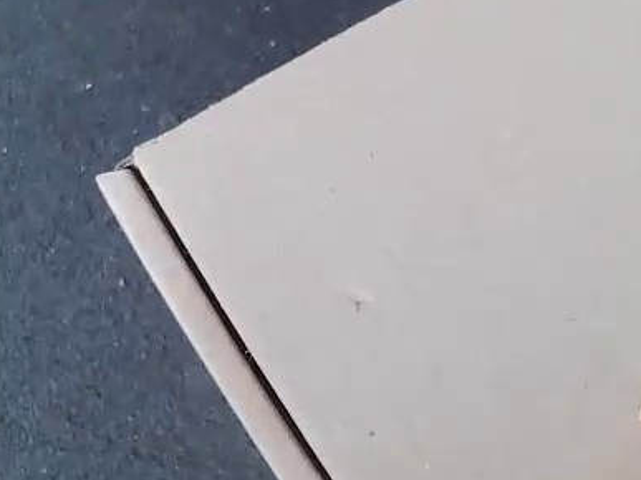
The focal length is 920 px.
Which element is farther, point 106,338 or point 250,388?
point 106,338

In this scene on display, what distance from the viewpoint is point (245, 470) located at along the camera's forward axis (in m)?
0.229

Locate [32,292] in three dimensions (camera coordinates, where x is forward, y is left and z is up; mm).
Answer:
(232, 76, -14)

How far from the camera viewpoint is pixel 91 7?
0.244m

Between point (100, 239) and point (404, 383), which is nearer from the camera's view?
point (404, 383)

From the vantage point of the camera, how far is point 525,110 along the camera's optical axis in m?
0.151

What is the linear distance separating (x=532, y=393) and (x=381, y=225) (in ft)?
0.121

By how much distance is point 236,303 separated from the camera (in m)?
0.144

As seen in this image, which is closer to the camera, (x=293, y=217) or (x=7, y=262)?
(x=293, y=217)

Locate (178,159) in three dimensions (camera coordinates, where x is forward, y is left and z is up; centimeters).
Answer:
(14.8, 2.3, 1.3)

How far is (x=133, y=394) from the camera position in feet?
0.754

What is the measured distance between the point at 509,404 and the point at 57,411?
0.433ft

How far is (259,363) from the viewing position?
0.471 ft

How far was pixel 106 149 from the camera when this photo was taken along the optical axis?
0.781ft

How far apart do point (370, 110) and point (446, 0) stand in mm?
25

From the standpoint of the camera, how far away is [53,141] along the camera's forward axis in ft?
0.779

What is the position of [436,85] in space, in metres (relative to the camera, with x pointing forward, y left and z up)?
(0.152, -0.020, 0.026)

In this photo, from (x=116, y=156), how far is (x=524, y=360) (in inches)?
5.31

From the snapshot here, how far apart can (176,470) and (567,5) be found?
0.491ft

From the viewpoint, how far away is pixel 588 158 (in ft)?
0.490
